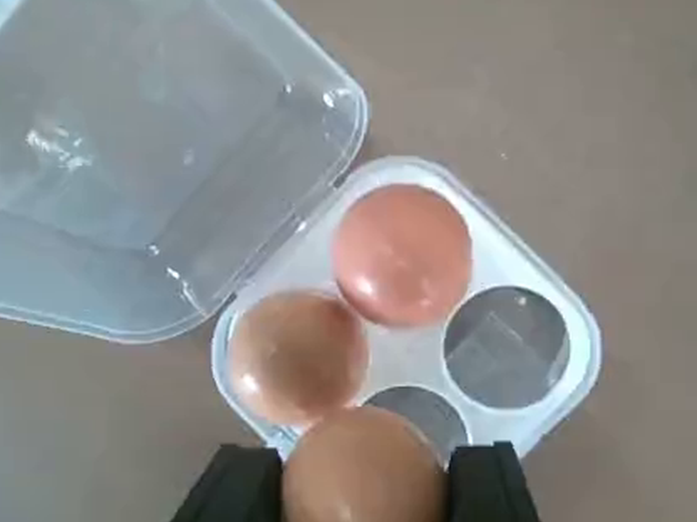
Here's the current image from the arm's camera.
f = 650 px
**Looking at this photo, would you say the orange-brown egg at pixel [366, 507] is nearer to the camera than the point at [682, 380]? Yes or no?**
yes

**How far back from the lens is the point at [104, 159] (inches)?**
Roughly 7.3 inches from the viewpoint.

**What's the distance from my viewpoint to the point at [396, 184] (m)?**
About 0.196 metres.

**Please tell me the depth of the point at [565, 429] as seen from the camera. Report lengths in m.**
Roughly 0.235 metres.

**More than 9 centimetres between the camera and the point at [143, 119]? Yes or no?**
yes

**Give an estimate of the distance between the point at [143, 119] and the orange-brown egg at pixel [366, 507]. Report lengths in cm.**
Straight line: 12.2 centimetres.

